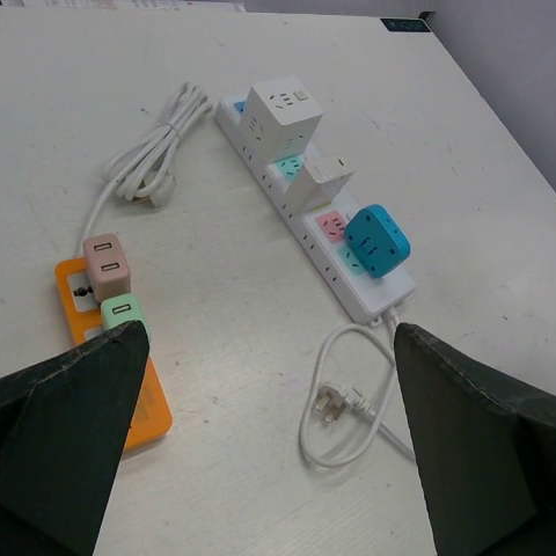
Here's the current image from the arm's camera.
1. Current distance from fingertips to the orange power strip at (x=151, y=419)?
227 millimeters.
2. Question for the scene: gripper goes 100 millimeters ahead in its facing direction — is the blue plug at (x=375, y=236) still beyond it? Reply YES or NO.
YES.
3. How far forward until the jaws are level with the white power strip at (x=367, y=295)?
201 millimeters.
